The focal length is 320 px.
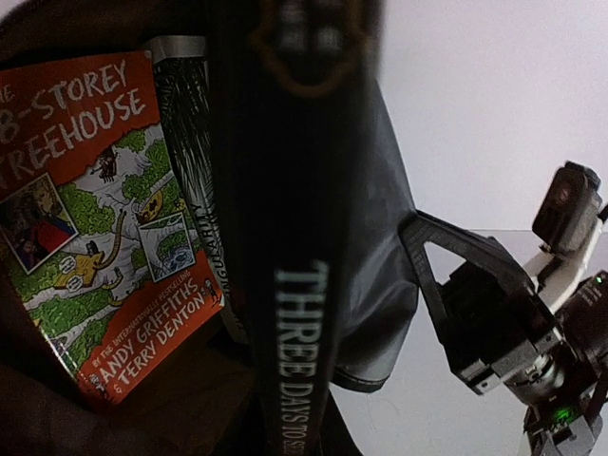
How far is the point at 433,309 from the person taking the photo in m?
0.175

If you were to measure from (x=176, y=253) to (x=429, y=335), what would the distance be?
0.670m

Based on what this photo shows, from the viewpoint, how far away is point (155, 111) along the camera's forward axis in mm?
197

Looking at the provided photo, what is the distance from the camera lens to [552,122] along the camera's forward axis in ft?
1.429

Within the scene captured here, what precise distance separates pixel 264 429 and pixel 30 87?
18.2cm

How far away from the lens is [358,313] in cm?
18.9

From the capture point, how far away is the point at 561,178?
0.156 meters

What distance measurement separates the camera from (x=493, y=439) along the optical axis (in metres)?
0.506

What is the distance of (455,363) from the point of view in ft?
0.515

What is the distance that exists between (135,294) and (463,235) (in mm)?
200

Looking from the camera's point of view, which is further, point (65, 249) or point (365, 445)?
point (365, 445)

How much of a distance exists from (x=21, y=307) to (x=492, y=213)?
862 millimetres

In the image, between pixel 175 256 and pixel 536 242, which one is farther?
pixel 536 242

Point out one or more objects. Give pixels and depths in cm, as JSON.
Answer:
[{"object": "orange book", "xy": [85, 219], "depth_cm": 15.5}]

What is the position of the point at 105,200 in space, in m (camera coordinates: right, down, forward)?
(-0.112, -0.012, 0.168)

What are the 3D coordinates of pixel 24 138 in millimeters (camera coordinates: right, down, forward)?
(-137, -42, 119)

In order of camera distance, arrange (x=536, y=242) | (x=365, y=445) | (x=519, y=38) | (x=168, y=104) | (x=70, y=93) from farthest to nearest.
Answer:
1. (x=536, y=242)
2. (x=365, y=445)
3. (x=519, y=38)
4. (x=168, y=104)
5. (x=70, y=93)

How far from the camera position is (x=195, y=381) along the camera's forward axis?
23.0cm
